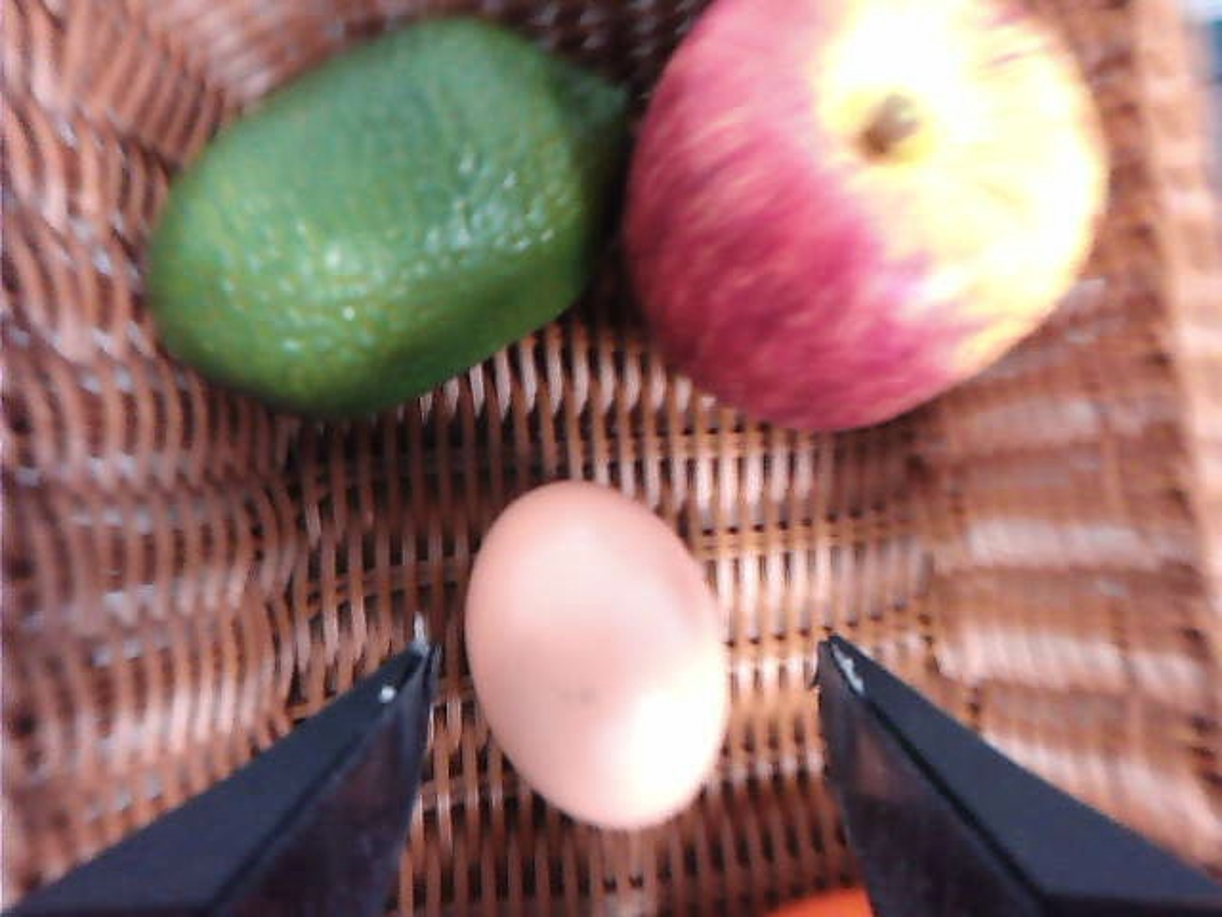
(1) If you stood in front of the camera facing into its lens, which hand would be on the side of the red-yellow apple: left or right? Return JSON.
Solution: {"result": "left"}
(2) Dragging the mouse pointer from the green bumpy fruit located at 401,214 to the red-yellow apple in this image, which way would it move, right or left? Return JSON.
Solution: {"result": "right"}
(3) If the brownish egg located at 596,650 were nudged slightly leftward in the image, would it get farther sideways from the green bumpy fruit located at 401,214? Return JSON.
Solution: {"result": "no"}
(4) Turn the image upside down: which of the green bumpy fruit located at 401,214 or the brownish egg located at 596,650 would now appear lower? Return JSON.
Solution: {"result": "the green bumpy fruit"}
